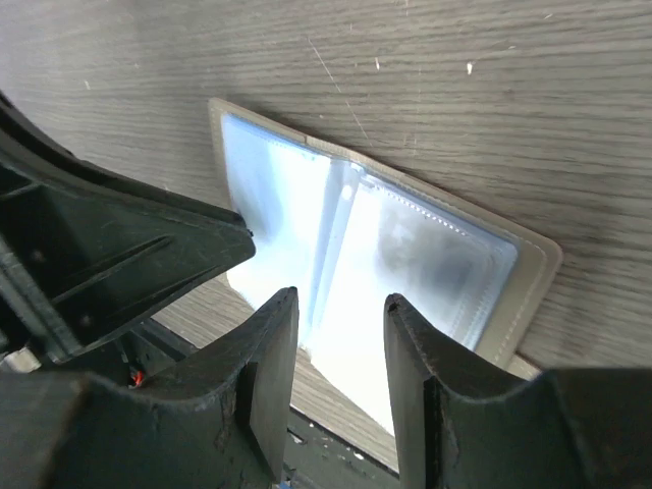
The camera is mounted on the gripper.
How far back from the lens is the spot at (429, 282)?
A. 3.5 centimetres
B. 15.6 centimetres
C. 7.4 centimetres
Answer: B.
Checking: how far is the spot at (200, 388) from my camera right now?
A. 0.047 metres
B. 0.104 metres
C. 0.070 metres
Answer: C.
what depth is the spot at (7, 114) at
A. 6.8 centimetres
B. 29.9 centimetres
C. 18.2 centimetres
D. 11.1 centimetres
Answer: C.
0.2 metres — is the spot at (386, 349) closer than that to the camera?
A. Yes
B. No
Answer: A.
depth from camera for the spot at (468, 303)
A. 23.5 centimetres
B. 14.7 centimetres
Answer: B.
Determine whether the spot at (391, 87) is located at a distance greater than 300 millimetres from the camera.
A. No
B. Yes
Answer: A.
